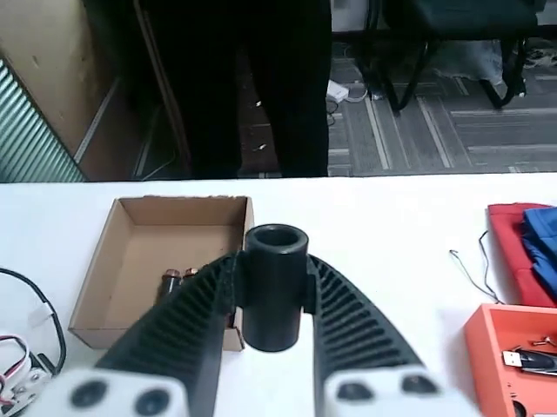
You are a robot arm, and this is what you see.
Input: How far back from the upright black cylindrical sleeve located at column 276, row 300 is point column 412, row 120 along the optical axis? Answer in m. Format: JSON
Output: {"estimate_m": 1.43}
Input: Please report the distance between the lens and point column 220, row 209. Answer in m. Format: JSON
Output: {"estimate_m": 0.44}
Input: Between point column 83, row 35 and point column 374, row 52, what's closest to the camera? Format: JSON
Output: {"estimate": "point column 83, row 35"}
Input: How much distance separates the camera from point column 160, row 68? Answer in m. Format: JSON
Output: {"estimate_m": 1.19}
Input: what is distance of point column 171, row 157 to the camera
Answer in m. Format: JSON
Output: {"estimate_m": 1.58}
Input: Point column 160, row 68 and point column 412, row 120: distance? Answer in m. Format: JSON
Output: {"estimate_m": 0.96}
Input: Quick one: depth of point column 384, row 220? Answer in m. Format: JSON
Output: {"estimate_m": 0.46}
